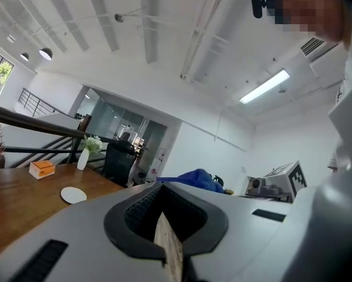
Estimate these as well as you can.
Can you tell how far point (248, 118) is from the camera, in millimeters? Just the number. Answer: 3119
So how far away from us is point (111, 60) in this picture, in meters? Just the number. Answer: 2.369
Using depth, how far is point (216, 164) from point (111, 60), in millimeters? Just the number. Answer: 4739
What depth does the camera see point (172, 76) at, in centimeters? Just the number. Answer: 271.5
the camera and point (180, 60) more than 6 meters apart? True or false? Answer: false
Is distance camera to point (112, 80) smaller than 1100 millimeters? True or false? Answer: false
